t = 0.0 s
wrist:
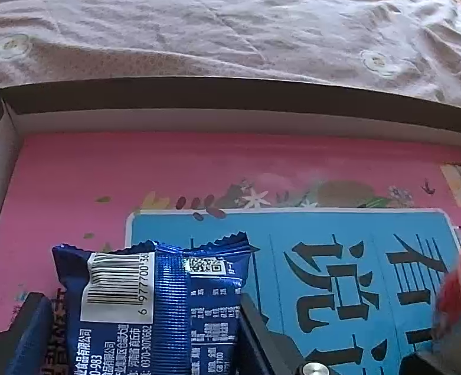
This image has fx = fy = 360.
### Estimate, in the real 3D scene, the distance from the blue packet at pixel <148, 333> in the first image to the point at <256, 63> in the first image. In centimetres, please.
18.2

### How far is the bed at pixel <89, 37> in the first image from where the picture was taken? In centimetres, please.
22.5

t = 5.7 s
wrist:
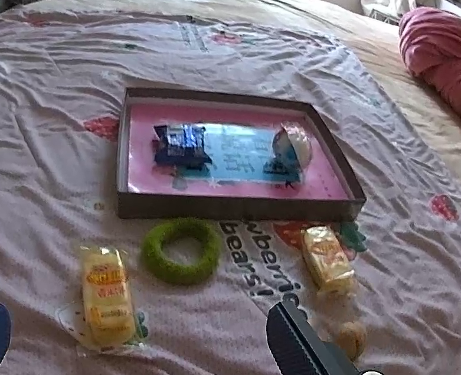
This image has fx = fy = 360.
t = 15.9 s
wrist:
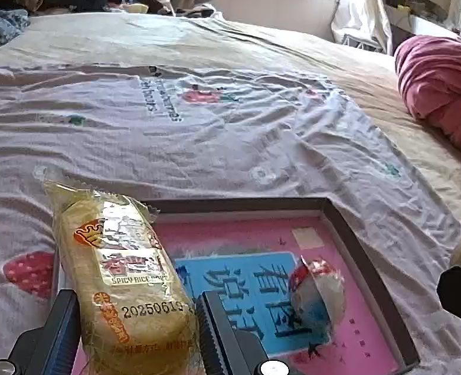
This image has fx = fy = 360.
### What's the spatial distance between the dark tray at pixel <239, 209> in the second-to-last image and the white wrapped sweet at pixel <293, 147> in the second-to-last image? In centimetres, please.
11.7

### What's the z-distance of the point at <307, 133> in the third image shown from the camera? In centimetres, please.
61.6

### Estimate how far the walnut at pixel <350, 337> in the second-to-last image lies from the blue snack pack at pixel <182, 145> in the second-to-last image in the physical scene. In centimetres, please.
29.2

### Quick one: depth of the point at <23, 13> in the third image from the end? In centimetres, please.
24.9

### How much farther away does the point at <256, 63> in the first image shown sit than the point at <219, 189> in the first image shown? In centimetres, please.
6.2

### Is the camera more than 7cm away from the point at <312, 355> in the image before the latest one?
yes

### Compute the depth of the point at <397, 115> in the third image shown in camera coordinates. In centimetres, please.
86.9

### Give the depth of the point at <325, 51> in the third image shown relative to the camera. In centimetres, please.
132.8

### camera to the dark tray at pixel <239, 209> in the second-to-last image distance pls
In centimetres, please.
40.6

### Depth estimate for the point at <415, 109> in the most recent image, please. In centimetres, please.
86.5

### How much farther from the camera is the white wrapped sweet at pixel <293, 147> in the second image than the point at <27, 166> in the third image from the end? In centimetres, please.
30.8

